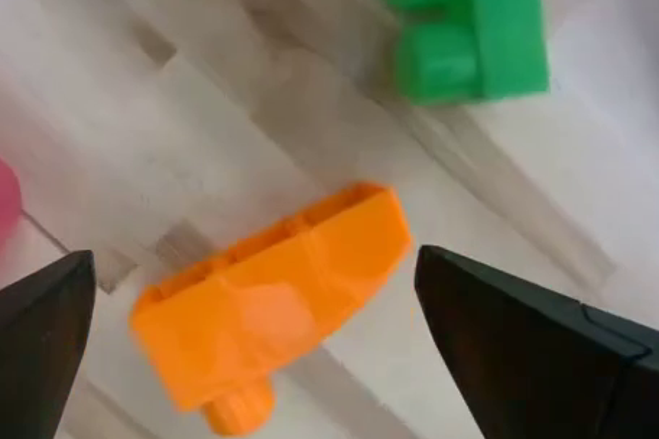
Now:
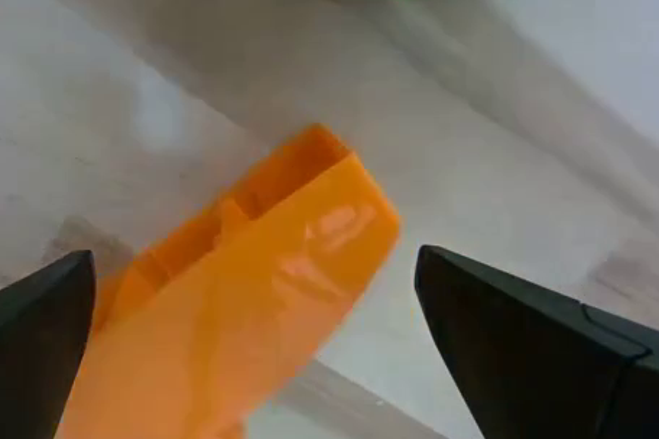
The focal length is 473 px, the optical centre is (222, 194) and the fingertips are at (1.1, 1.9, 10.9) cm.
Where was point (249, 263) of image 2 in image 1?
[303, 255]
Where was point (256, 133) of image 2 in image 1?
[318, 181]
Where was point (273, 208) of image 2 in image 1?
[326, 221]
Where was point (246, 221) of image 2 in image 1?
[306, 227]
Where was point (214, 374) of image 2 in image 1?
[254, 337]
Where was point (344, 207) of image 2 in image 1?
[374, 224]
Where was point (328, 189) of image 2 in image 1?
[364, 212]
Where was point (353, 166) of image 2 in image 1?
[387, 197]
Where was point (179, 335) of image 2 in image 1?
[236, 303]
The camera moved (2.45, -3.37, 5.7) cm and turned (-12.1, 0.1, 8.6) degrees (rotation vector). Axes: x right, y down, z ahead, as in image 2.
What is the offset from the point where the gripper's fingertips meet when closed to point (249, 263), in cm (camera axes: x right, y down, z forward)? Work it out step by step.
Same point in image 1: (303, 255)
Lens distortion: small
With the camera's turn undone = (303, 255) rotated by (12.1, -0.1, -8.6) degrees = (303, 142)
Parallax in y = 142 - 263 = -121 px
Pixels from centre = 142 - 194 = -52 px
Depth = (focal length * move down - pixels from centre * move ahead) / parallax = (473 * (-3.37) - (-52) * 5.7) / (-121) = (-1594.01 - (-296.4)) / (-121) = -1297.61 / (-121) = 10.7 cm
Right of the camera = (x - centre x) * depth / focal length = (249 - 222) * 10.7 / 473 = 0.6 cm
Down from the camera = (y - centre y) * depth / focal length = (263 - 194) * 10.7 / 473 = 1.6 cm
From the fingertips = (right, down, depth) - fingertips = (0.6, 1.6, 10.7) - (1.1, 1.9, 10.9) = (-0.5, -0.3, -0.2) cm
If I closed now, would that point be between the fingertips? yes
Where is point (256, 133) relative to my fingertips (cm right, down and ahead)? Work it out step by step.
Same point in image 1: (318, 181)
Lens distortion: small
With the camera's turn undone = (318, 181) rotated by (12.1, -0.1, -8.6) degrees = (309, 64)
Parallax in y = 64 - 133 = -69 px
Pixels from centre = 64 - 194 = -130 px
Depth = (focal length * move down - pixels from centre * move ahead) / parallax = (473 * (-3.37) - (-130) * 5.7) / (-69) = (-1594.01 - (-741)) / (-69) = -853.01 / (-69) = 12.4 cm
Right of the camera = (x - centre x) * depth / focal length = (256 - 222) * 12.4 / 473 = 0.9 cm
Down from the camera = (y - centre y) * depth / focal length = (133 - 194) * 12.4 / 473 = -1.6 cm
From the fingertips = (right, down, depth) - fingertips = (0.9, -1.6, 12.4) - (1.1, 1.9, 10.9) = (-0.2, -3.5, 1.5) cm
If I closed now, would that point be between the fingertips? no
